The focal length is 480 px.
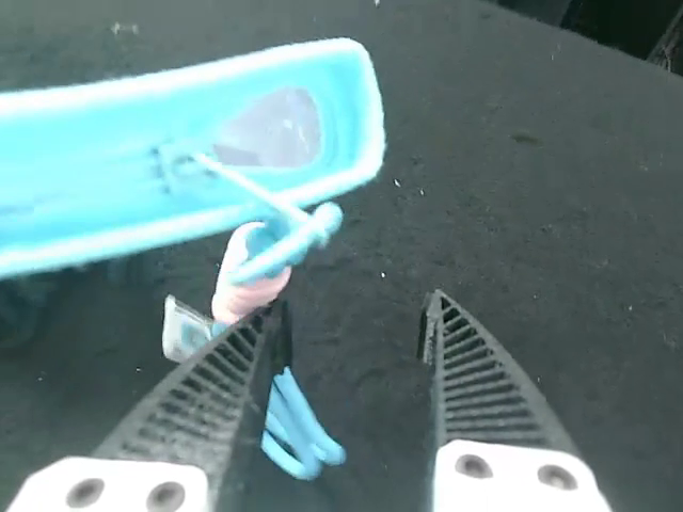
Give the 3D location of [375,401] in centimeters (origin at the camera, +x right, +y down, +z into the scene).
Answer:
(1.7, 6.6, 21.1)

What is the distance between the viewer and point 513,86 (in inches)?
13.08

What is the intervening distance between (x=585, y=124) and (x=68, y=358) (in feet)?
1.053

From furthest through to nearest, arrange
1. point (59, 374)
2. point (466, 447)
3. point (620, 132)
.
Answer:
point (620, 132)
point (59, 374)
point (466, 447)

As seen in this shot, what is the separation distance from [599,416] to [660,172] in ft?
0.530

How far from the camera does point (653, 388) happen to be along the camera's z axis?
0.217 meters

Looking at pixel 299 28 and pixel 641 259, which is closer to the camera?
pixel 641 259

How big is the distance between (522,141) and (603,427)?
0.171m

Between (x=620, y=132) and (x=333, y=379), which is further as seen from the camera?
(x=620, y=132)

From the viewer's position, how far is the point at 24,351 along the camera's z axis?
0.221 metres

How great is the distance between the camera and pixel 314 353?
0.223 meters

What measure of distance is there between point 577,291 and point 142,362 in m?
0.212

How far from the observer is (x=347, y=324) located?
0.757 feet

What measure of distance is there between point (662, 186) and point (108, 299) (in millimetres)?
310

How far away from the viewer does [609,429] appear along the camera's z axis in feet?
0.680

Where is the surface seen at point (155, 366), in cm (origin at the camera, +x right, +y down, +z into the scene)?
(-8.2, 5.3, 22.0)

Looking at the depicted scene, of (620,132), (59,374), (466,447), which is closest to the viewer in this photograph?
(466,447)

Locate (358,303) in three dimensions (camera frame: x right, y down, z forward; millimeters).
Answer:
(11, 26, 237)

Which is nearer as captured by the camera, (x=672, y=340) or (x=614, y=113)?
(x=672, y=340)

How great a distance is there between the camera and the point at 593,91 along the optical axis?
0.330 m

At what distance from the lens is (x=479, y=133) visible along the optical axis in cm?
30.4

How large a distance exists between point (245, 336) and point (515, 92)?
28.5 centimetres

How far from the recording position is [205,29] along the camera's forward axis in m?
0.365
